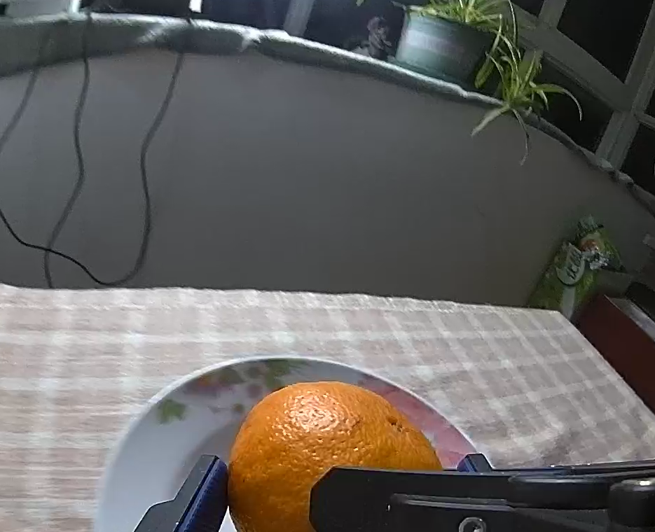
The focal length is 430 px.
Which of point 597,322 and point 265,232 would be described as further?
point 597,322

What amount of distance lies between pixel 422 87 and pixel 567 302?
1.852 feet

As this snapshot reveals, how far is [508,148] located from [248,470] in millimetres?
717

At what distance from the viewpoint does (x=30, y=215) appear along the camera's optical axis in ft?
1.490

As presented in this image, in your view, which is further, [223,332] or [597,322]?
[597,322]

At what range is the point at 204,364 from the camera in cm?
24.6

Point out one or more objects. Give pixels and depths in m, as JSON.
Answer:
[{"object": "flowered plate", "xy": [128, 466], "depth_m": 0.141}]

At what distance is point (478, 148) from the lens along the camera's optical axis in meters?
0.660

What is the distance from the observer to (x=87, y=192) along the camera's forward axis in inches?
18.88

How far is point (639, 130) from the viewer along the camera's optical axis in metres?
1.689

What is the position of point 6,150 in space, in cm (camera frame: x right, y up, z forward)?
(-38.5, 16.2, 40.5)

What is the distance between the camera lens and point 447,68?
2.027 ft

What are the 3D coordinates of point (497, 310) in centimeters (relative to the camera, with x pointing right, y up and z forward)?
(17.5, -4.1, 41.9)

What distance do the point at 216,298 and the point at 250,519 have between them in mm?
226

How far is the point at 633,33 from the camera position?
1460 mm

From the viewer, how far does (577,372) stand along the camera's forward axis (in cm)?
35.7

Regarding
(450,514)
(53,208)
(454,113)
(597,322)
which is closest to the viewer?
(450,514)
